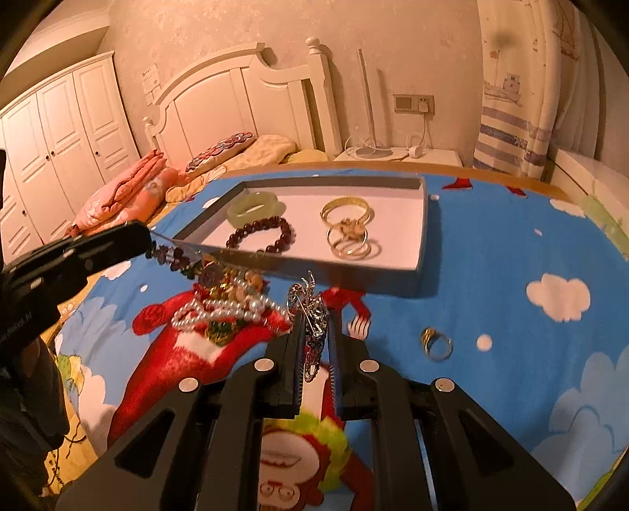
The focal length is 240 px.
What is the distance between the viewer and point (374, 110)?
35.36 inches

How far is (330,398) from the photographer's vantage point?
0.14 meters

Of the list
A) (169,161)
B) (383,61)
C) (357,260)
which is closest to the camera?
(357,260)

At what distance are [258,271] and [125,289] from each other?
0.736 ft

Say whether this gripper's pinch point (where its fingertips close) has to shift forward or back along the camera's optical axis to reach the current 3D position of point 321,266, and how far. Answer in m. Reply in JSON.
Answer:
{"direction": "forward", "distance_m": 0.068}

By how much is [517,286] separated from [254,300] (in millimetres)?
240

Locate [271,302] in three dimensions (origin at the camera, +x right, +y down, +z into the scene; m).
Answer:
(-0.039, 0.037, 0.206)

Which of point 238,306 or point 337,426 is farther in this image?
point 238,306

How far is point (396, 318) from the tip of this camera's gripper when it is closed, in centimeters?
7.6

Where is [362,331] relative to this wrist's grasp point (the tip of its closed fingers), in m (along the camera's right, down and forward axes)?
(0.033, 0.016, 0.043)

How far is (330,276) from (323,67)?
101.2cm

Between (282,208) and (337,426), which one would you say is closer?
(337,426)

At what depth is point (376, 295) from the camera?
0.19m

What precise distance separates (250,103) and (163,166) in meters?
0.59

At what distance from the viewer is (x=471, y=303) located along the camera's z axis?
6.52 inches

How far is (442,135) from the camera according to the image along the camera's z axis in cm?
84.3

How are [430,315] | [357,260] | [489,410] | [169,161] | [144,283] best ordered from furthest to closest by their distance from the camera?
1. [169,161]
2. [144,283]
3. [357,260]
4. [430,315]
5. [489,410]

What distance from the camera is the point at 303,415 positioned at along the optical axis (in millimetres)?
131

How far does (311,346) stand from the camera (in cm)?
11.4

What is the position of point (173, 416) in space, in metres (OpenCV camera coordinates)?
(-0.043, 0.047, 0.052)

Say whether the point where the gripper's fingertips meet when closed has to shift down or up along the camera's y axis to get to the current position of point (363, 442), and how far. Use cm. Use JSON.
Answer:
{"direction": "down", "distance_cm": 7.1}

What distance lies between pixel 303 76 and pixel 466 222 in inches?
39.56

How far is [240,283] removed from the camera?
22.9cm

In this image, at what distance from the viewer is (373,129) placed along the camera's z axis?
0.92 metres

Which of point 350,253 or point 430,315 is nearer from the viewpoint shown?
point 430,315

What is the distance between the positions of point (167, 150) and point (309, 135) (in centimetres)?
124.2

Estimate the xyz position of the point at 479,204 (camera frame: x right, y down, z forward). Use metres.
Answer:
(0.214, -0.072, 0.262)
